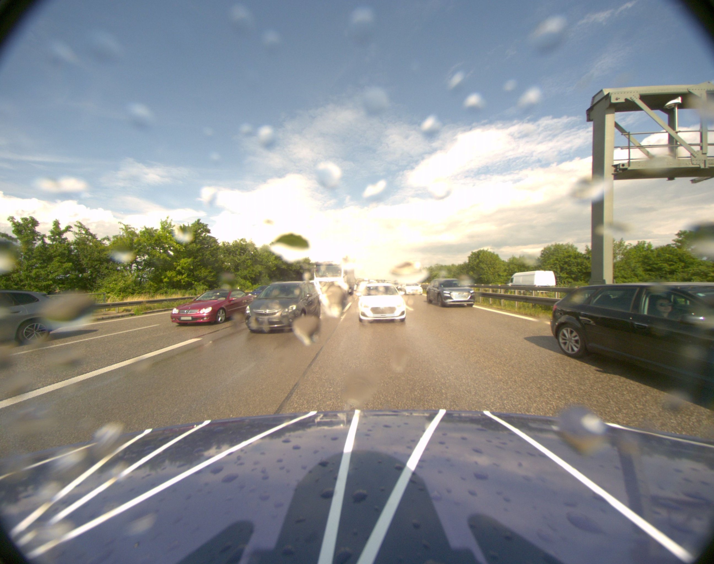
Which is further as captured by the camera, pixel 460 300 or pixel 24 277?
pixel 24 277

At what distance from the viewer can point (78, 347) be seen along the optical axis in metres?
7.20

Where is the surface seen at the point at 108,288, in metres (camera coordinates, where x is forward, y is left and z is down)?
(18.65, 18.57, 0.27)

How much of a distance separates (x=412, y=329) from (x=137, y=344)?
27.4 feet

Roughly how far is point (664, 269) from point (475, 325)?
1485 inches

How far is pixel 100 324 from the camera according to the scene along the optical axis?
11917 mm

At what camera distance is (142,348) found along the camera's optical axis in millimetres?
6867

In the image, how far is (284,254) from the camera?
161 ft

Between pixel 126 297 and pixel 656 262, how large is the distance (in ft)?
185

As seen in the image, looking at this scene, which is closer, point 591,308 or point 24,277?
point 591,308

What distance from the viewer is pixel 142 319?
13.2m

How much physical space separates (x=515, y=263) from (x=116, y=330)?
211ft

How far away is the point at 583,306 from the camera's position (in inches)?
193

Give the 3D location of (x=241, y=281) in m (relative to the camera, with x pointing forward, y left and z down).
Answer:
(38.18, 17.80, -0.58)

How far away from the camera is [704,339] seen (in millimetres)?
2946

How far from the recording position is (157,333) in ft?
30.0

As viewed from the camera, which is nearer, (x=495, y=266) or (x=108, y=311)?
(x=108, y=311)

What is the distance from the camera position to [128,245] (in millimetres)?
19625

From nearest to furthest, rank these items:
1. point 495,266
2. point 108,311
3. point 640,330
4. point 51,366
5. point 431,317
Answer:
point 640,330
point 51,366
point 431,317
point 108,311
point 495,266

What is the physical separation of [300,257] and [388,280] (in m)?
23.1

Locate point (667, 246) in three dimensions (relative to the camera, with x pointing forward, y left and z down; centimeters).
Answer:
(3206, -3954, -483)

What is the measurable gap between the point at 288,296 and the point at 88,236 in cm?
2634

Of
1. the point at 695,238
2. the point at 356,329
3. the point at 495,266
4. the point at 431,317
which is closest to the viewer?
the point at 356,329
